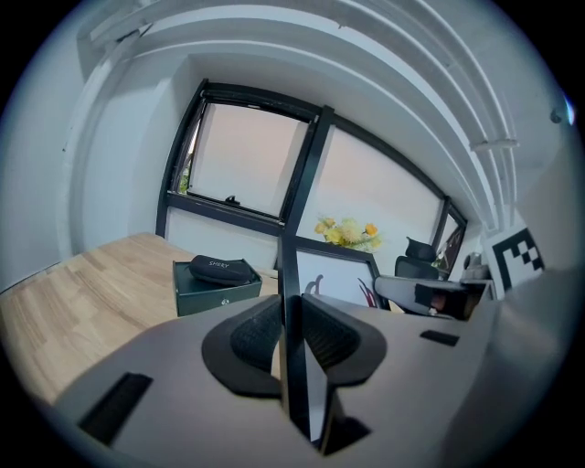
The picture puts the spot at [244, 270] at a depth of thirty-four centimetres.
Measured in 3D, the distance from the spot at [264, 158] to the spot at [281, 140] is seventeen centimetres.
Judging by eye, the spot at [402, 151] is eighty-six centimetres from the camera.
